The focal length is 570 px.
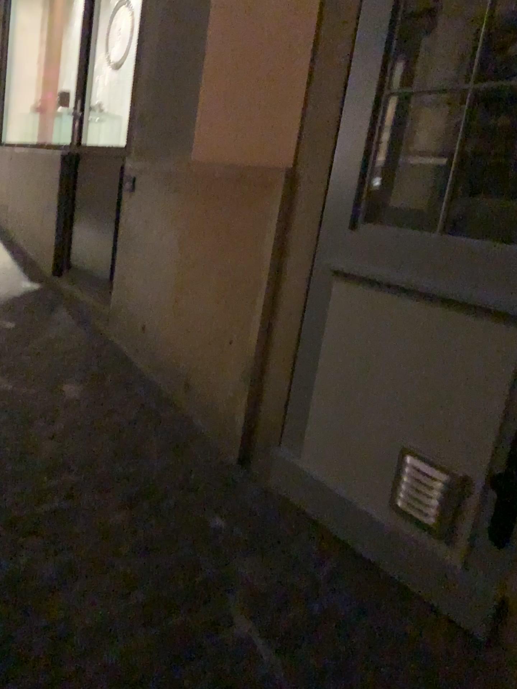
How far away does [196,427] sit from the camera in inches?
94.3

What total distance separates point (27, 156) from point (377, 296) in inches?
133

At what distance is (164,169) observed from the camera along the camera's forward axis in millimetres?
2633

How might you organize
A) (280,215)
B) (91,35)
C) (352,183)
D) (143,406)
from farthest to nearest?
(91,35) → (143,406) → (280,215) → (352,183)

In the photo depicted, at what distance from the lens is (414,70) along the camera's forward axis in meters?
1.67

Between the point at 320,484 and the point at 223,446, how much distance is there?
516 mm

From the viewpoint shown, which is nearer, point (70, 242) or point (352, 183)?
point (352, 183)

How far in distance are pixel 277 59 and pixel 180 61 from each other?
0.73 m

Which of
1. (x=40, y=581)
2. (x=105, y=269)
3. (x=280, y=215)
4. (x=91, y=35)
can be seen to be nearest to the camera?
(x=40, y=581)

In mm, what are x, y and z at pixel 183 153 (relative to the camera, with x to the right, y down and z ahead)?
(-327, -806, 2514)

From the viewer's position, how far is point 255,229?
2.07 metres

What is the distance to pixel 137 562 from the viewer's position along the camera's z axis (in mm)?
1633

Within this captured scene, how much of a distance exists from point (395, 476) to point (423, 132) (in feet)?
3.24

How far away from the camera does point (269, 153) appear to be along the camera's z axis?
6.67 feet

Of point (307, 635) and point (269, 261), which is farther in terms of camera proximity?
point (269, 261)

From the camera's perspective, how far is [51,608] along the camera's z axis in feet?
4.69

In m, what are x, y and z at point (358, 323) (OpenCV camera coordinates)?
(0.30, -0.04, 1.73)

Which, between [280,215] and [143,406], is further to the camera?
[143,406]

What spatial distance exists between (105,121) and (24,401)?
1.96 metres

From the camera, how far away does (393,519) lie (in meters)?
1.63

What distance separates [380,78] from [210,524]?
4.88 ft

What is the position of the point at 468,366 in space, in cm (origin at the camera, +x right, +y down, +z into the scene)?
(53, 7, 144)

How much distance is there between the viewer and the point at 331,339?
1.82 meters
